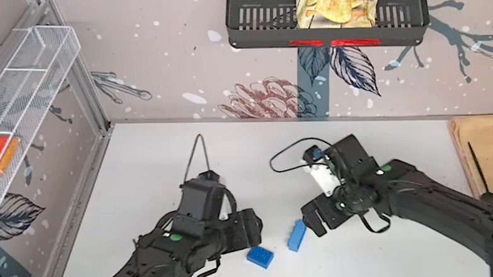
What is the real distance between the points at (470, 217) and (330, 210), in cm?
31.3
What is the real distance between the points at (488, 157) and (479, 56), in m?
0.261
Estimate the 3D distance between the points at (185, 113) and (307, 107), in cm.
33.5
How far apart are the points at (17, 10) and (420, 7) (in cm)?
83.3
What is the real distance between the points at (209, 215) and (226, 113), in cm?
61.3
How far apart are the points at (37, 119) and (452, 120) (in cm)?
95.7
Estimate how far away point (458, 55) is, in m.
1.169
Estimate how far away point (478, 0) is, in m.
1.045
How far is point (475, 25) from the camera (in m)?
1.102
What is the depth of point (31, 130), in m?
0.791
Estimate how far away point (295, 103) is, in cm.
125.0
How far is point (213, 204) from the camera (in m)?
0.695
